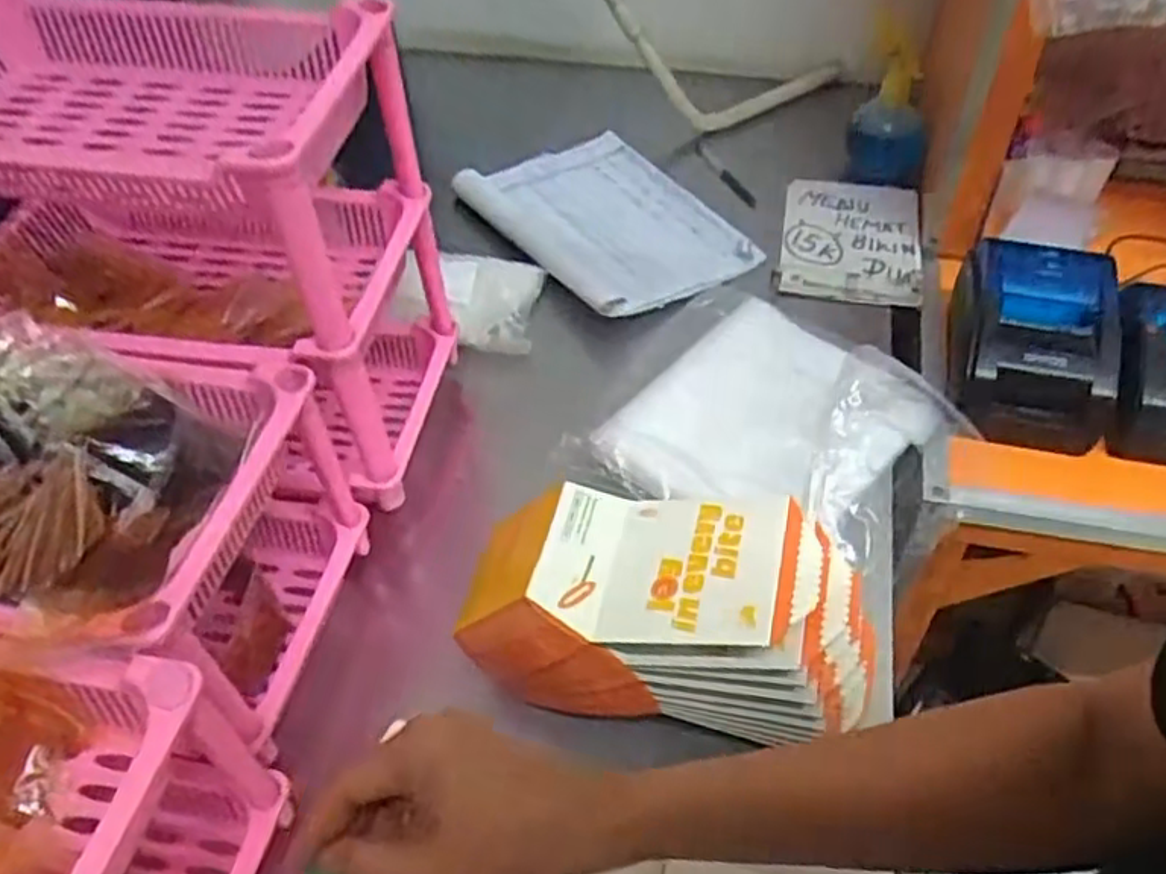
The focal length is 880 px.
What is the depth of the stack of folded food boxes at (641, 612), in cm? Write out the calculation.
Opposite edges: (473, 576), (877, 641)
True size: about 26.6 cm
Size in pixels = sqrt((877 - 473)^2 + (641 - 576)^2) = 409 px
Depth = focal length * true size / size in pixels = 880 * 26.6 / 409 = 57.2 cm
